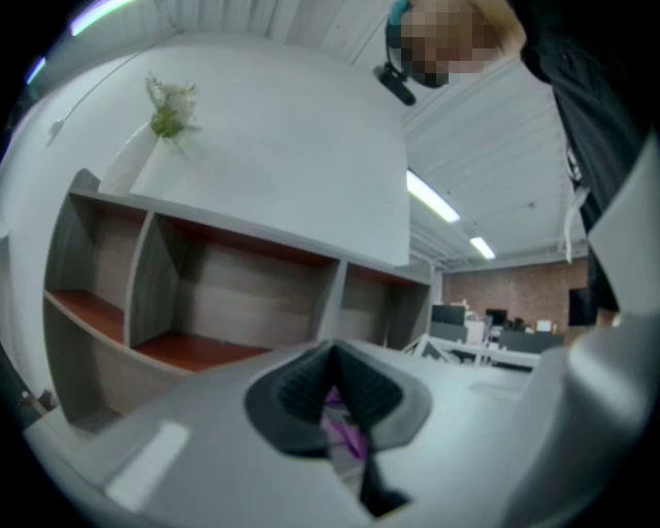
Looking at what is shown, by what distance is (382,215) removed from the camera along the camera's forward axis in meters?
0.489

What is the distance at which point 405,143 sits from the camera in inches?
52.35

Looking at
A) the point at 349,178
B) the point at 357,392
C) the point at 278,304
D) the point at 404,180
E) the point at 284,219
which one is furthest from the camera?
the point at 404,180

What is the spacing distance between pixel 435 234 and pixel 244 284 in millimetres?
3782

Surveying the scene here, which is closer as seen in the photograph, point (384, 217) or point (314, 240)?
point (314, 240)

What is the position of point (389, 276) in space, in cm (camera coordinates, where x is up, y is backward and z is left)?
(-2.8, -32.5, -12.7)

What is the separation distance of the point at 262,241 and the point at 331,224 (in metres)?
0.222

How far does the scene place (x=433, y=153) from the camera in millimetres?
1324

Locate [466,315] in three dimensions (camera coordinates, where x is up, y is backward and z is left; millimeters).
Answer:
(-722, -1722, -1913)

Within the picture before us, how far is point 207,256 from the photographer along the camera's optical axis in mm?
276

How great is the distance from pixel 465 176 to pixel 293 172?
2.286 m

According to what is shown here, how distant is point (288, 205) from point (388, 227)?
326 millimetres

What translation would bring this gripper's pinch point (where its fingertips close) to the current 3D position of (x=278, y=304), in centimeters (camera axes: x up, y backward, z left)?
(-3.5, -21.0, 12.0)

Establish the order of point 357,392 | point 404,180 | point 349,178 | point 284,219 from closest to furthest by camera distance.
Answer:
1. point 357,392
2. point 284,219
3. point 349,178
4. point 404,180

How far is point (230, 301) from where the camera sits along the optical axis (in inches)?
11.25

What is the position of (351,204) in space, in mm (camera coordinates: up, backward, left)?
(175, -439, -60)

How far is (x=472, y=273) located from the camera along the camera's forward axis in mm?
3749

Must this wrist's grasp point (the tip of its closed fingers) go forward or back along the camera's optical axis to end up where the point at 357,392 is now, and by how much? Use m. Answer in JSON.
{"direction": "back", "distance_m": 0.038}

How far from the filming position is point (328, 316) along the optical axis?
0.245 metres

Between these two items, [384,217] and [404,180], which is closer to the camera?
[384,217]

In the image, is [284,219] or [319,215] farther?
[319,215]

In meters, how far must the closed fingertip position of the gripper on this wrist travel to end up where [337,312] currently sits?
0.128

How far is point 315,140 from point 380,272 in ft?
1.468

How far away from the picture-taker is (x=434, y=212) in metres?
2.351

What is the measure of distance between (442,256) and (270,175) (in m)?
4.933

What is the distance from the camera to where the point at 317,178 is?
40.1cm

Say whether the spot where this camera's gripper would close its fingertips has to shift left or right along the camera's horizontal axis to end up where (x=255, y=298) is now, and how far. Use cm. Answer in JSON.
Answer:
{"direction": "left", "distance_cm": 16.7}
